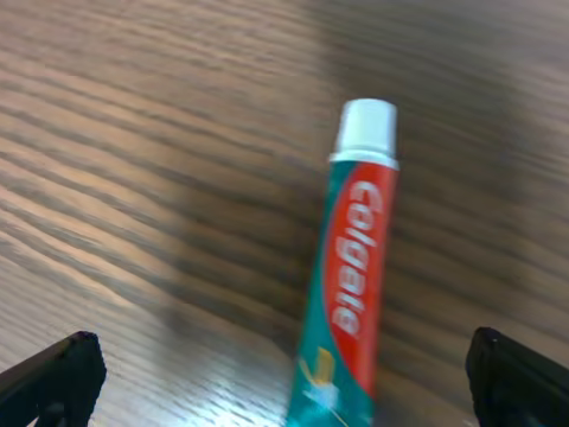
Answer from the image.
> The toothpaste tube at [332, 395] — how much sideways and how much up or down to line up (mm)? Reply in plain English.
Just 19mm to the right and 30mm down.
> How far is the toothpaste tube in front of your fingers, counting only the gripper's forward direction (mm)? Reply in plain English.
That'd be 11mm.
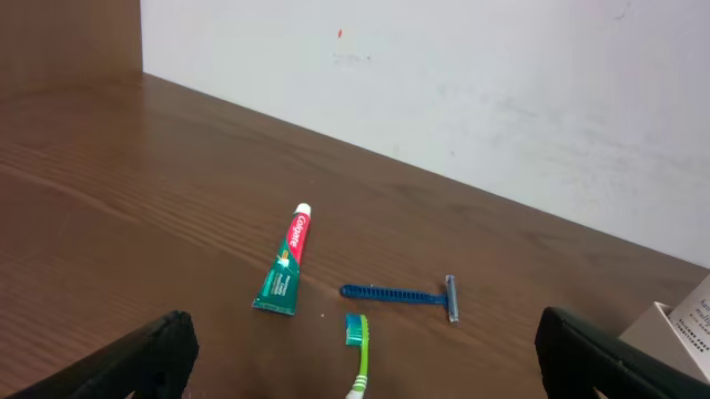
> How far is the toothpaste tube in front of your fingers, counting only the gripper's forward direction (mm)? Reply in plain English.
That'd be 161mm.
